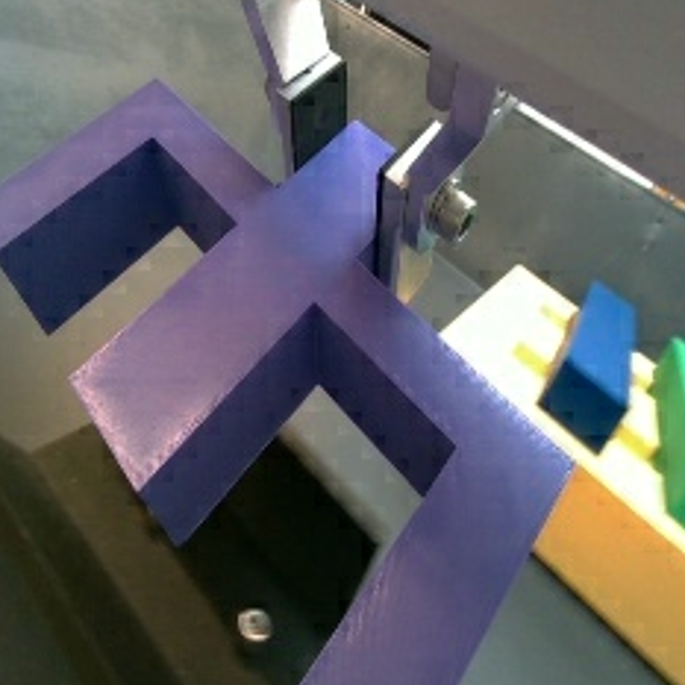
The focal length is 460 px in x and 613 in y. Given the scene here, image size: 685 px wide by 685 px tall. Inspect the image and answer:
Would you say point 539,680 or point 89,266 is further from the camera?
point 539,680

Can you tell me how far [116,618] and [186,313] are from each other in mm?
85

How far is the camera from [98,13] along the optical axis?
337mm

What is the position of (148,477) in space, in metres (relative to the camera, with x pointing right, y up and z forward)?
(-0.041, -0.022, 0.096)

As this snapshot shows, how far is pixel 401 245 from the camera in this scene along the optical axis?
0.125 m

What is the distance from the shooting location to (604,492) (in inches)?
9.34

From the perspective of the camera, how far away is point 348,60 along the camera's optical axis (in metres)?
0.588

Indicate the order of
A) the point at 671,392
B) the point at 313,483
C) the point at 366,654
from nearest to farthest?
the point at 366,654, the point at 313,483, the point at 671,392

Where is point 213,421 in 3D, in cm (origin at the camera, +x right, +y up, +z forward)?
(-3.0, -1.4, 10.5)

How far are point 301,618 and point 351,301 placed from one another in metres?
0.107

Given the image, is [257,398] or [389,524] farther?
[389,524]

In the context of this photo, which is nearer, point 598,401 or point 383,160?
point 383,160

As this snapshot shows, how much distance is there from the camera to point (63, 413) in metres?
0.200

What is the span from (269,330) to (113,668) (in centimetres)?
7.4

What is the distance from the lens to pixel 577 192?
48.6 cm

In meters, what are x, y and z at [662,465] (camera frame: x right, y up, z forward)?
(0.188, -0.055, 0.273)

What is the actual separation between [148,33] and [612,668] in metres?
0.456

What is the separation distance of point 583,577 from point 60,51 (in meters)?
0.413

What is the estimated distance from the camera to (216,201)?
0.131m

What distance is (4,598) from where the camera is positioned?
0.470 feet

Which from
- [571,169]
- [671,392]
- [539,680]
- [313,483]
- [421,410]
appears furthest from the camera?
[571,169]

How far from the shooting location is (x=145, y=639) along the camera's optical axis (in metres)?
0.146

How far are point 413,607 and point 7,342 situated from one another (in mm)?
216
